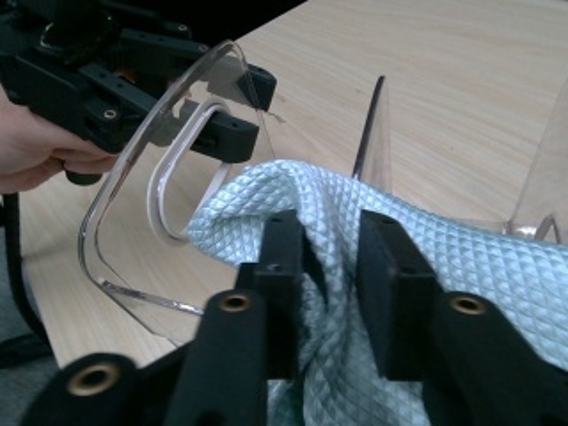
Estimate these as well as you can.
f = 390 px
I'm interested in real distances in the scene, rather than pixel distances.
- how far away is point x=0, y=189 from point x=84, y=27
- About 11.6 cm
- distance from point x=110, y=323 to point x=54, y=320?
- About 4.8 cm
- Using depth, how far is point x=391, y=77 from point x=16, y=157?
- About 33.6 cm
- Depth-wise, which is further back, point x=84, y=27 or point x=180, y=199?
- Point x=180, y=199
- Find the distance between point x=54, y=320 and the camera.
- About 28.6 cm
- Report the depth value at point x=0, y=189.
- About 24.0 cm
